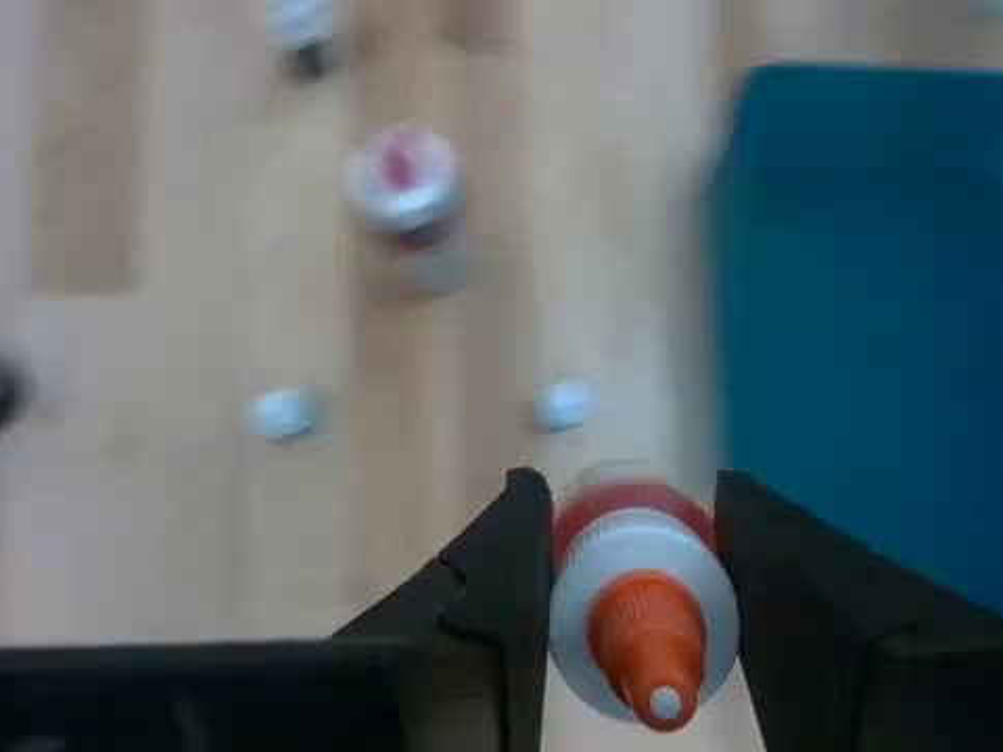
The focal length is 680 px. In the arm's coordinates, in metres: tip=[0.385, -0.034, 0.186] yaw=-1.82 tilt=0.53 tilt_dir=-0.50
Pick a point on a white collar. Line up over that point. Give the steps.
White collar: pixel (584, 590)
Going straight down, the gripper lands at: (634, 495)
Gap right in the picture ≈ -0.011 m
Gap up in the picture ≈ -0.012 m
Picture right, in the arm's axes = (cos(yaw), sin(yaw)) = (cos(-1.82), sin(-1.82)) = (-0.247, -0.969)
Picture up, in the arm's axes = (-sin(yaw), cos(yaw)) = (0.969, -0.247)
Move = gap right * picture right + gap up * picture up = -0.011 * (-0.247, -0.969) + (-0.012) * (0.969, -0.247) = (-0.009, 0.014) m
Target = tip + move = (0.385, -0.034) + (-0.009, 0.014) = (0.376, -0.020) m
Distance to move = sqrt((-0.009)^2 + 0.014^2) = 0.017 m
Lined up to begin with (within 0.02 m)? 0.017 < 0.02, so yes
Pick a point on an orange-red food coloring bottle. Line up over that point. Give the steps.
Orange-red food coloring bottle: pixel (638, 602)
Going straight down, the gripper lands at: (634, 495)
Gap right in the picture ≈ -0.005 m
Gap up in the picture ≈ -0.013 m
Picture right, in the arm's axes = (cos(yaw), sin(yaw)) = (cos(-1.82), sin(-1.82)) = (-0.247, -0.969)
Picture up, in the arm's axes = (-sin(yaw), cos(yaw)) = (0.969, -0.247)
Move = gap right * picture right + gap up * picture up = -0.005 * (-0.247, -0.969) + (-0.013) * (0.969, -0.247) = (-0.011, 0.008) m
Target = tip + move = (0.385, -0.034) + (-0.011, 0.008) = (0.374, -0.026) m
Distance to move = sqrt((-0.011)^2 + 0.008^2) = 0.014 m
Lined up to begin with (within 0.02 m)? 0.014 < 0.02, so yes
